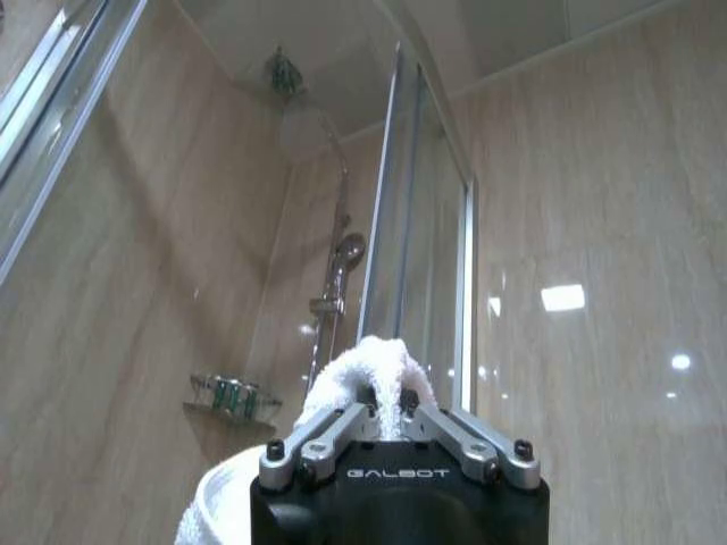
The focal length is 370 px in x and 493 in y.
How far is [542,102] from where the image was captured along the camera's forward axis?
1.017m

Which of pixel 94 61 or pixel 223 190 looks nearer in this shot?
pixel 94 61

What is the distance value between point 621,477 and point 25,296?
51.32 inches

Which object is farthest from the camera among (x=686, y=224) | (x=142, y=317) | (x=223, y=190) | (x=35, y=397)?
(x=223, y=190)

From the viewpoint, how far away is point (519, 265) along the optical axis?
0.916 meters

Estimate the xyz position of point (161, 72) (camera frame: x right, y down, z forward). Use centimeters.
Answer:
(-62.4, -47.6, 111.1)

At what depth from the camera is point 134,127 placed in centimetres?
103.9

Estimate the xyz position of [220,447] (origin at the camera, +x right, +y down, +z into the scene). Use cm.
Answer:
(-48.8, 42.4, 122.6)

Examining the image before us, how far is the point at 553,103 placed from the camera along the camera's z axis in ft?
3.274

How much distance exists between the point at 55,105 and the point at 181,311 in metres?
0.647

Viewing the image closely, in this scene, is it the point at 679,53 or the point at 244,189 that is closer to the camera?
the point at 679,53

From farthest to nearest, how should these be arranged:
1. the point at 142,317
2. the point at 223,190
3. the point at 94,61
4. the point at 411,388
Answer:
1. the point at 223,190
2. the point at 142,317
3. the point at 94,61
4. the point at 411,388

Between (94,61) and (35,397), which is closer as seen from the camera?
(94,61)

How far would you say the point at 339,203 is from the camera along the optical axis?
1.301 m

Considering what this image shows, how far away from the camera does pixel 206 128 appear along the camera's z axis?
121.7 cm

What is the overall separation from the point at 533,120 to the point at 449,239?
36.1 cm

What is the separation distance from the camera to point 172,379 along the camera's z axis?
109.4 cm

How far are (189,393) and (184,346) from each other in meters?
0.112

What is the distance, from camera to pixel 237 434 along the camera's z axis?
1.261m

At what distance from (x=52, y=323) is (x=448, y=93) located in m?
1.193

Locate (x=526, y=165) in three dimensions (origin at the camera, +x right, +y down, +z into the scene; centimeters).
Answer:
(43.4, -23.3, 98.6)

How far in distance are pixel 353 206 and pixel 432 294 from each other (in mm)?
518

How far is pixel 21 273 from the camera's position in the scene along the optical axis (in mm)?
811
